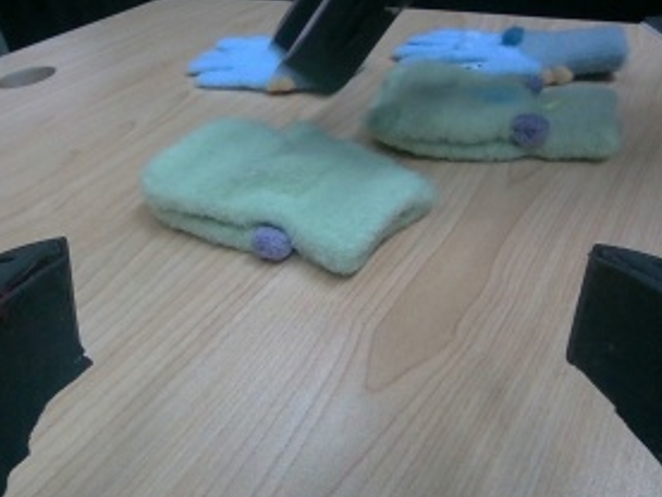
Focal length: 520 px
farther object (the spot at column 331, row 48 | the spot at column 295, row 393) = the spot at column 331, row 48
measured depth of the spot at column 495, row 469 = 133 mm
excess range of the spot at column 414, row 223 relative to the spot at column 335, row 486 = 86 mm
farther from camera (the spot at column 658, row 469 vs the spot at column 17, row 32) = the spot at column 17, row 32
